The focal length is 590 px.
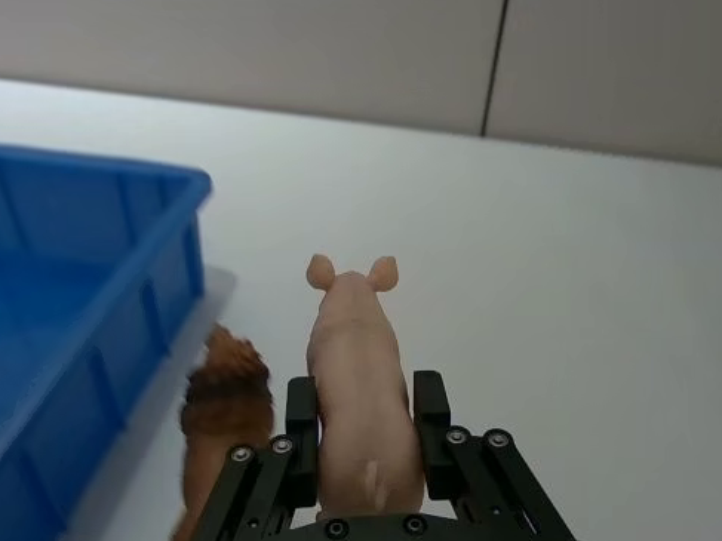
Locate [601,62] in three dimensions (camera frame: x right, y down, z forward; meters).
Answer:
(0.196, -0.170, 0.471)

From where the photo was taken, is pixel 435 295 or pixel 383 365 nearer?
pixel 383 365

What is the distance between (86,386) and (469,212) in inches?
11.17

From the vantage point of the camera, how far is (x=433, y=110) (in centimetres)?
52.4

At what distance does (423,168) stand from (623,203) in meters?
0.154

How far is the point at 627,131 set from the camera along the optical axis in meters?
0.501

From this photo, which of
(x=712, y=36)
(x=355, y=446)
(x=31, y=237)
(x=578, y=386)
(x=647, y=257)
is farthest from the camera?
(x=712, y=36)

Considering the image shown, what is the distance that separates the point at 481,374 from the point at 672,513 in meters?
0.100

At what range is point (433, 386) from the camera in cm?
16.3

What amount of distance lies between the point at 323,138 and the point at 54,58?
0.976 feet

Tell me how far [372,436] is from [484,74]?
0.416 metres

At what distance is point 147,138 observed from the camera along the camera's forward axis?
49.2cm

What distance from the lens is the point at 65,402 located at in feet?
0.696

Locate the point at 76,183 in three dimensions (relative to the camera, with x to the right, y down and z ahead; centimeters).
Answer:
(-15.7, -4.8, 31.6)

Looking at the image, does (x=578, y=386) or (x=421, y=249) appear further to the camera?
(x=421, y=249)

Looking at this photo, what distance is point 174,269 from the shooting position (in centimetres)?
29.0

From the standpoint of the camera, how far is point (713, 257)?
1.284ft

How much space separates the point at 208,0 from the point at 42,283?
305 millimetres

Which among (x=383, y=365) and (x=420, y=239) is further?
(x=420, y=239)

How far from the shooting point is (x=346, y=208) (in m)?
0.420

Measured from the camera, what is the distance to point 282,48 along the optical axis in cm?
51.8

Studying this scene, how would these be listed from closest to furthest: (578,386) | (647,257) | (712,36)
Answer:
(578,386)
(647,257)
(712,36)

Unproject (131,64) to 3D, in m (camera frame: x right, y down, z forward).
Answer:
(-0.224, -0.201, 0.555)
